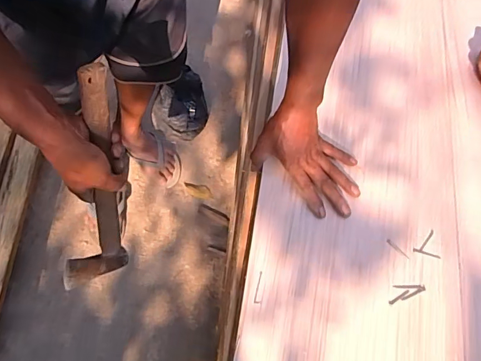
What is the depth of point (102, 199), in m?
0.53
